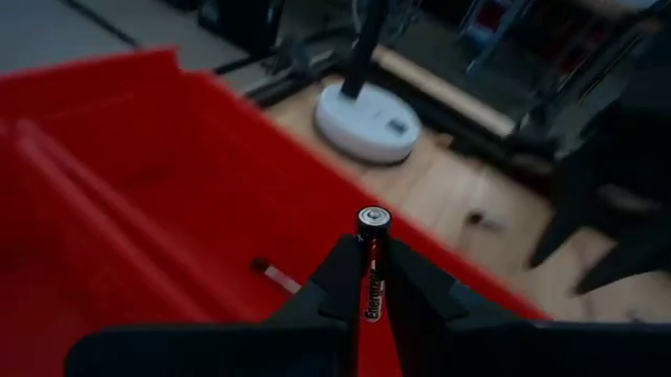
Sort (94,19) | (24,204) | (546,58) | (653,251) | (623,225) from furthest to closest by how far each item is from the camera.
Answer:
(546,58), (94,19), (623,225), (653,251), (24,204)

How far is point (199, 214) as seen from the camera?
0.246 m

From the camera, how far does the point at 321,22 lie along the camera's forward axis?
284.1 centimetres

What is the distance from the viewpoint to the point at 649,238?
8.03 inches

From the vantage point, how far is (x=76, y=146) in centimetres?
19.8

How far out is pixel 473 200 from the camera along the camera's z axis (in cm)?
39.0

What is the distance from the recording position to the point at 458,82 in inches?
110.38

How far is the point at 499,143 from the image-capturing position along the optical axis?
47.7 cm

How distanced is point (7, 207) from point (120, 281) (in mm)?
99

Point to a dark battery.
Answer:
(372, 298)

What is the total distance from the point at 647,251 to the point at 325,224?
0.649 ft

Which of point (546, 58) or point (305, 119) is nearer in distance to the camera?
point (305, 119)

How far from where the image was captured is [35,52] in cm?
157.1

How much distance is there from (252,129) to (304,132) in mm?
171

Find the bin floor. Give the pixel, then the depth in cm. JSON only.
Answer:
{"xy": [157, 194], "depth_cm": 24.7}

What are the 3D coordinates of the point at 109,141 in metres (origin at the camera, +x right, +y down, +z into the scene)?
(-0.145, -0.032, 0.213)

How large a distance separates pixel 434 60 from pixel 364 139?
297.5cm

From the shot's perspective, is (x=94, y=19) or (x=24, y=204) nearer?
(x=24, y=204)

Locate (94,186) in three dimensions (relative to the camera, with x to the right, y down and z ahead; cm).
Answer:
(-9.6, -0.2, 13.3)
